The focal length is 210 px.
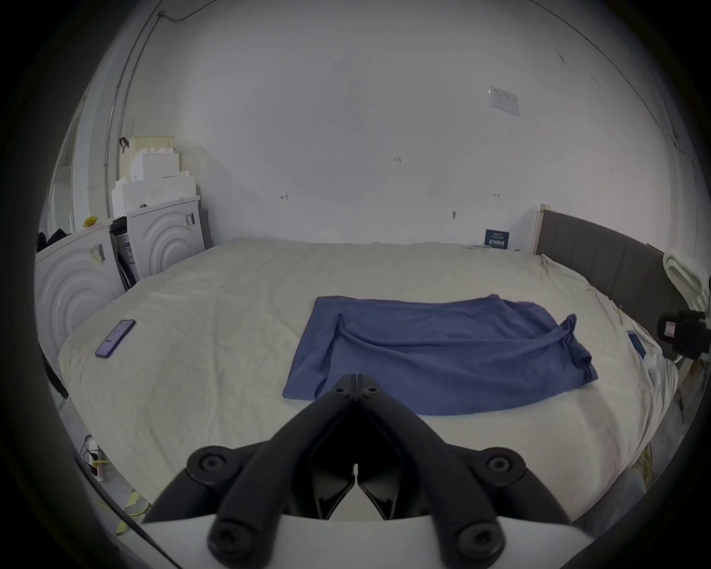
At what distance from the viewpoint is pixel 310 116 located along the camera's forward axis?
2.969 feet

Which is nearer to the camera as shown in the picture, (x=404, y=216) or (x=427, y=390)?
(x=427, y=390)

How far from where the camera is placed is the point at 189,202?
0.963 m

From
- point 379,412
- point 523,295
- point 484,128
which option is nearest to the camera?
point 379,412

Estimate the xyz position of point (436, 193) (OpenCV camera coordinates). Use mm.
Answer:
(438, -505, 1028)

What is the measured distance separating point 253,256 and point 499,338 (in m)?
0.944

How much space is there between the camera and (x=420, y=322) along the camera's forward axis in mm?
438

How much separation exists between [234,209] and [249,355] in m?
1.199

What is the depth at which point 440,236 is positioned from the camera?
1125mm

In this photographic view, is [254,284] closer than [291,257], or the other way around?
[254,284]

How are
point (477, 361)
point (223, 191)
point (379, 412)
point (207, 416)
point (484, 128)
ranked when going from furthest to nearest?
point (223, 191) > point (484, 128) > point (477, 361) > point (207, 416) > point (379, 412)

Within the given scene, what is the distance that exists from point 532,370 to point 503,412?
0.129 metres

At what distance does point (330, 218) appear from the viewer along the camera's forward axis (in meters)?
1.148

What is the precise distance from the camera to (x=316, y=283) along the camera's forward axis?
0.617 meters

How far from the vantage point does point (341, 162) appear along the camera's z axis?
1010 mm

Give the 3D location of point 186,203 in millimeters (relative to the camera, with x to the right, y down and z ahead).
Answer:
(-1029, -496, 941)

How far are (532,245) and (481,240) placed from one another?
38.4cm

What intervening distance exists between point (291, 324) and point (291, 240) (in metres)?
0.906

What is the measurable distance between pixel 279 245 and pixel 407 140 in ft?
2.911

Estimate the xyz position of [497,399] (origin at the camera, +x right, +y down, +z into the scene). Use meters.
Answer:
(0.223, 0.180, 0.249)

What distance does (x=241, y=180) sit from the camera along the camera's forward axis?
1.088 m

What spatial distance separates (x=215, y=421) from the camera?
0.700ft

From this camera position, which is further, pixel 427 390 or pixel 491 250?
pixel 491 250
